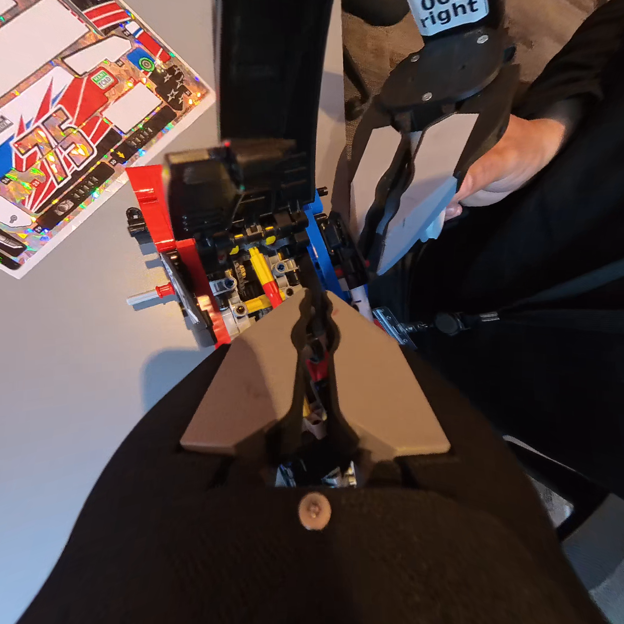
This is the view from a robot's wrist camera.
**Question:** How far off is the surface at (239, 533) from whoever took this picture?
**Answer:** 4.6 cm

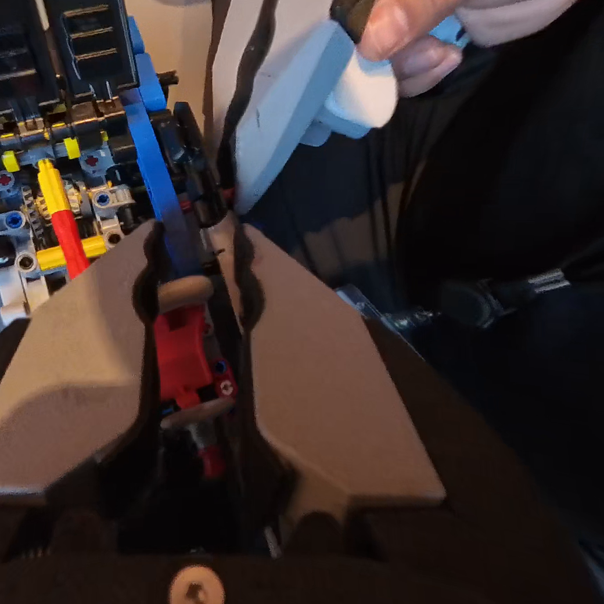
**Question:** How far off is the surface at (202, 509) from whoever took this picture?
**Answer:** 13.9 cm

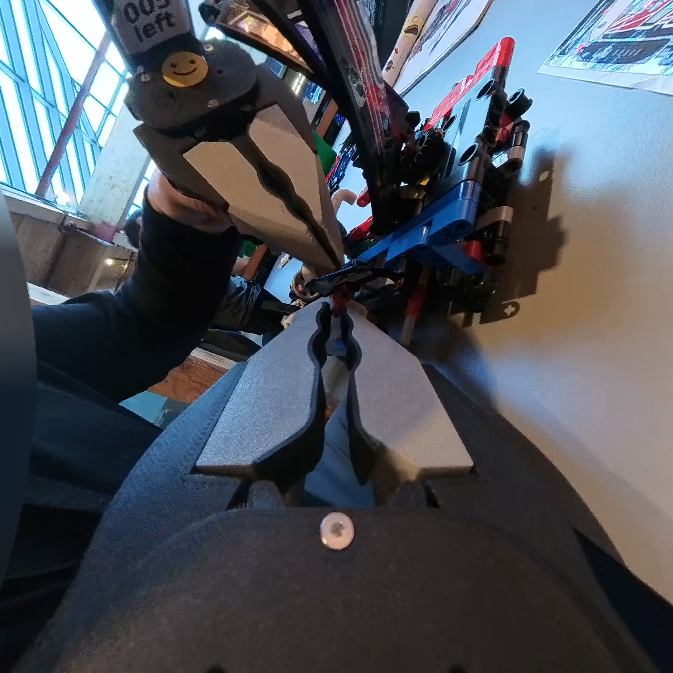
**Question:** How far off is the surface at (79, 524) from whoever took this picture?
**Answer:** 18.2 cm

